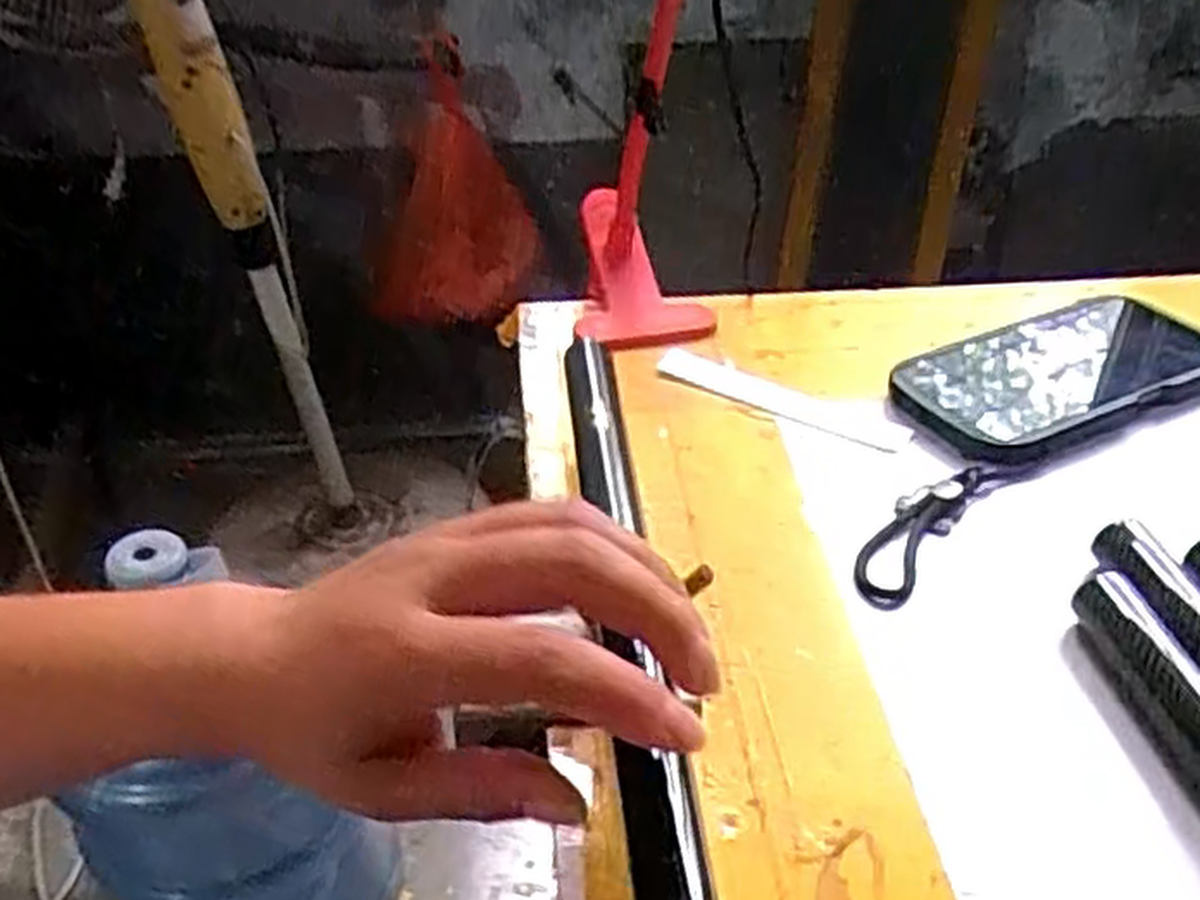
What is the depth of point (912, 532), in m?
0.43
